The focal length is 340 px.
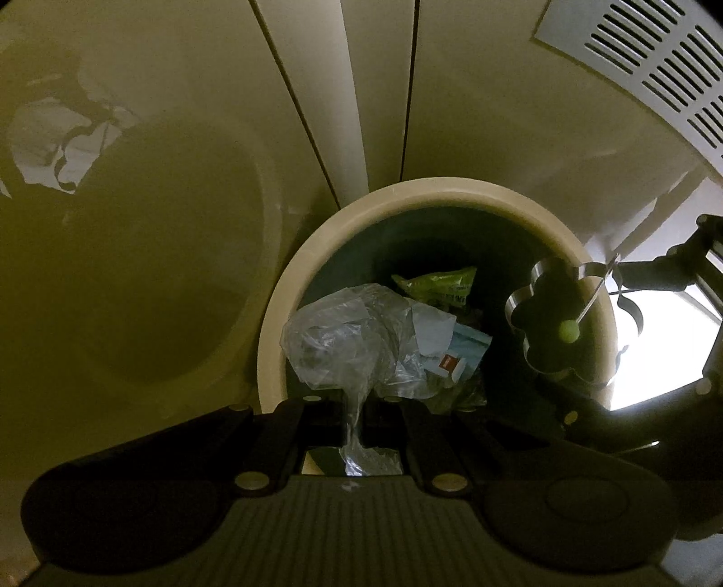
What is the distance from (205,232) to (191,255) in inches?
0.52

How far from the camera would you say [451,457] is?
0.227ft

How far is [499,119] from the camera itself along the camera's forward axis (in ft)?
0.673

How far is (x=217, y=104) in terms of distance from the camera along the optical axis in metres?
0.118

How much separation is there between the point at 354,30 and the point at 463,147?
14.2 centimetres

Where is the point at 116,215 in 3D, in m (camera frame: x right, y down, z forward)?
(-0.086, -0.031, 0.097)

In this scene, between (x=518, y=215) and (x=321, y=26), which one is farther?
(x=518, y=215)

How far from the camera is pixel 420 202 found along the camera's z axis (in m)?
0.227

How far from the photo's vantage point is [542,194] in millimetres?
270

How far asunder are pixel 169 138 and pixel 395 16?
0.150 m

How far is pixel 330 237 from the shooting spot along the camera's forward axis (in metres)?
0.225

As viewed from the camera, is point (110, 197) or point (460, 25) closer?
point (110, 197)

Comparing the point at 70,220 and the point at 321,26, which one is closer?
the point at 70,220

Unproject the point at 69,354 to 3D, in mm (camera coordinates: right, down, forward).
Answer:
(-111, 21, 95)

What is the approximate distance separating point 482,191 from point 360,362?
0.169m

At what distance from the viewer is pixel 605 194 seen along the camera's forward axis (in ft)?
0.706

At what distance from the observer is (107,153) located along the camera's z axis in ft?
0.264
